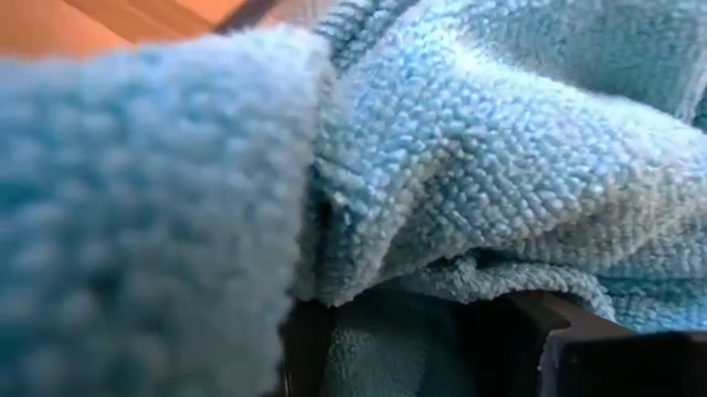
Looking at this photo, what's the depth of pixel [610, 133] in cm? Tell me briefly.
7.0 cm from the camera.
Could you estimate how far pixel [528, 196] is from the camera in cm? Tell me briefly.
I'd say 6.4 cm.
How far off is pixel [574, 76] from whoever took this picture in cm? Tell me briefly.
8.9 cm, roughly.
Compare the depth of pixel [581, 74] and pixel [375, 98]. Which is farther? Tell me briefly.
Pixel [581, 74].
What depth does the camera see pixel [631, 83] at in cm? Tell me briefly.
Approximately 8.9 cm.
